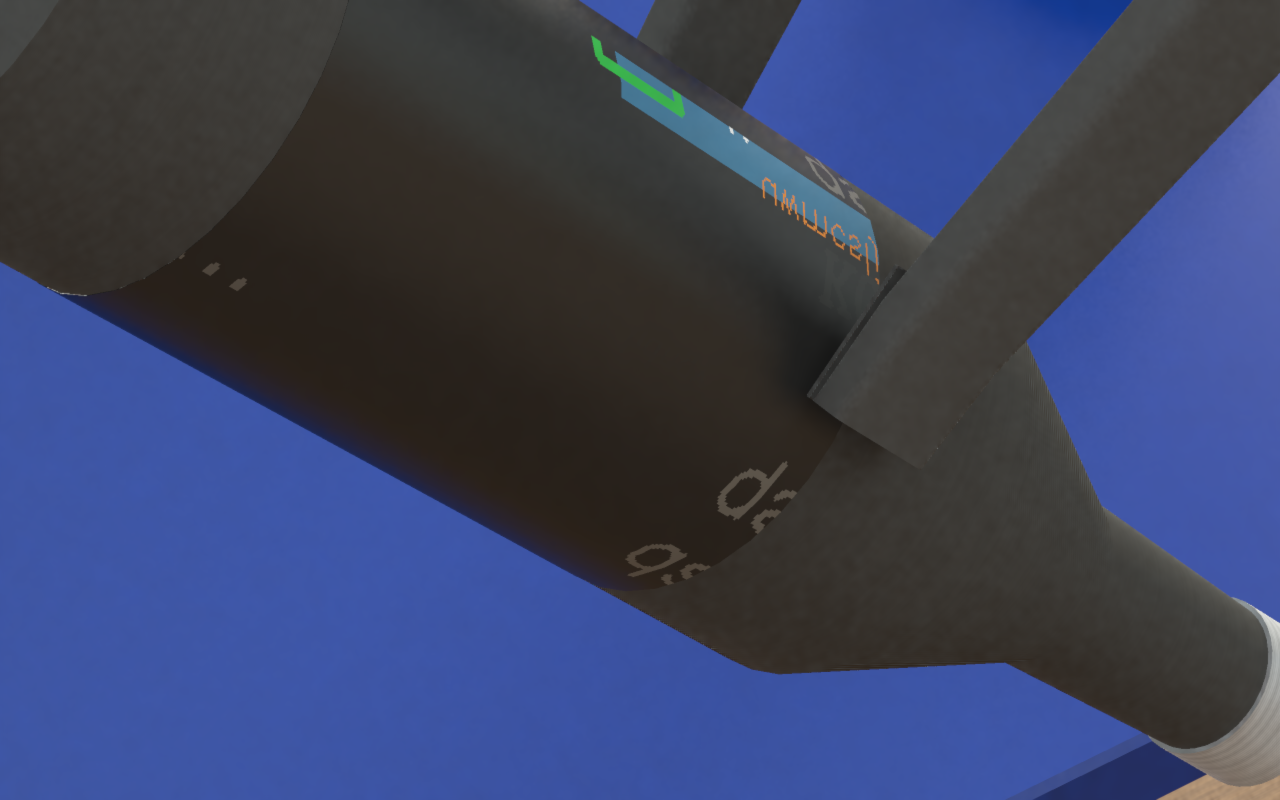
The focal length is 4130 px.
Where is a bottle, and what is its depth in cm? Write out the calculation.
Pixel: (590, 335)
Edges: (546, 559), (778, 133)
Span in pixels = sqrt((778 - 546)^2 + (559 - 133)^2) = 485 px
Real span: about 7.4 cm
Distance from the camera = focal length * real span / span in pixels = 4130 * 7.4 / 485 = 63.0 cm
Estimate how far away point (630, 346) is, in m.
0.598
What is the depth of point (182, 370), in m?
1.040
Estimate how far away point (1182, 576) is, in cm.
71.3
